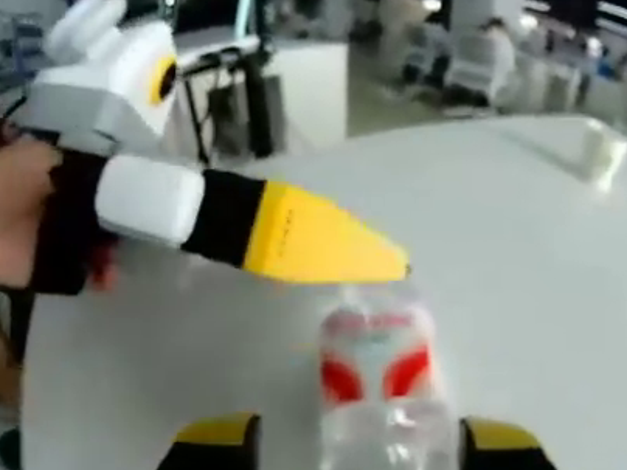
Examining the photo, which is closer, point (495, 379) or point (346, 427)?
point (346, 427)

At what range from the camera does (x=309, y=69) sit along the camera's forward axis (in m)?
1.612

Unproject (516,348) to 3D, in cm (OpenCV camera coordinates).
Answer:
(12.5, 6.8, 16.8)

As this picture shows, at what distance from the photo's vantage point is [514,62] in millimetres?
2192

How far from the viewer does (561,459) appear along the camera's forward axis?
0.106m

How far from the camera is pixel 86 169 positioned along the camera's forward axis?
0.092m

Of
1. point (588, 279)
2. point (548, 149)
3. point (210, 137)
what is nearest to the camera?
point (588, 279)

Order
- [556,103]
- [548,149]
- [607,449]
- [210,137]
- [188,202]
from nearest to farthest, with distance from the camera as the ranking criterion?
[188,202], [607,449], [548,149], [210,137], [556,103]

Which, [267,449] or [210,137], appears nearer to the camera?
[267,449]

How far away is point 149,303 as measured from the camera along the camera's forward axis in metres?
0.227

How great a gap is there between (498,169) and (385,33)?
4545 millimetres

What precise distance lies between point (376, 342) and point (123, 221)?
99 mm

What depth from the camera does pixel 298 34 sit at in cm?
404.1

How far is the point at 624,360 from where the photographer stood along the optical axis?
14.0 cm

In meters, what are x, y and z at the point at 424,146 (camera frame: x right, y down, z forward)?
(0.144, -0.121, 0.411)

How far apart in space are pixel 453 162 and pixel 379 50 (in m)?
4.400

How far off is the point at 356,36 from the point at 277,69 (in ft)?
10.957

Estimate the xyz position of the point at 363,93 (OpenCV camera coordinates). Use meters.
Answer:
(0.507, -1.552, 3.343)

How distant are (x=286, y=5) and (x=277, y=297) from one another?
481.8 cm

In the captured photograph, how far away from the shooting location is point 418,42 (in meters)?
2.778

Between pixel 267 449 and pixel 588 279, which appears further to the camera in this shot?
pixel 588 279

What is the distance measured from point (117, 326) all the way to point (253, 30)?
33.9 centimetres

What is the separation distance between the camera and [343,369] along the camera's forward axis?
11.8 cm
